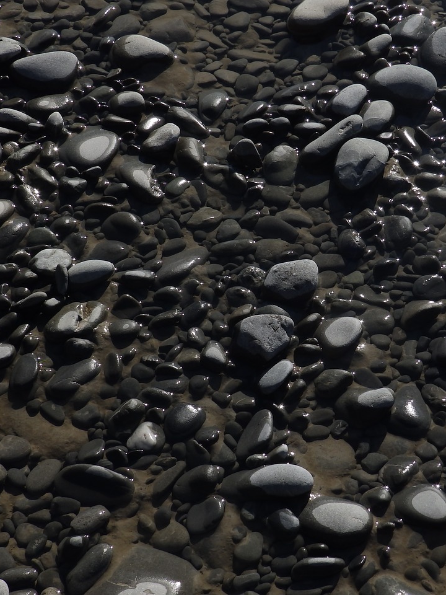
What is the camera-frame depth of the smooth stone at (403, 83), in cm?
355.3
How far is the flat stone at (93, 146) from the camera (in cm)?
337.7
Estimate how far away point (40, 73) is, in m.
3.562
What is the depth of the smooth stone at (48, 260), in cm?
300.8
